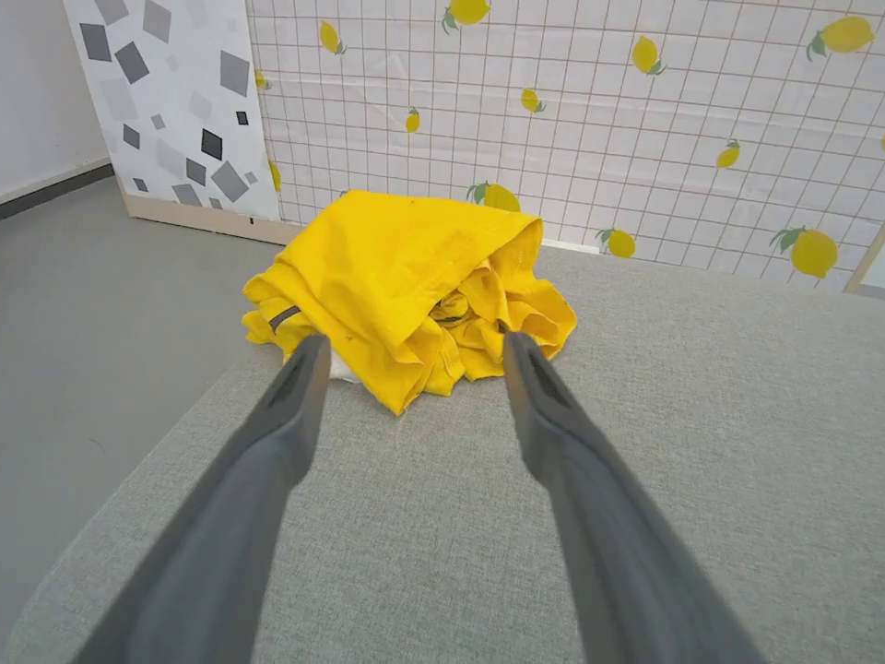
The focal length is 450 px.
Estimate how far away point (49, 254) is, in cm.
130.5
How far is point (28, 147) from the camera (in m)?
1.466
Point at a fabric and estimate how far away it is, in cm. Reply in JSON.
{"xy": [402, 275], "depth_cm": 28.7}
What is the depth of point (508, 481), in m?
0.250
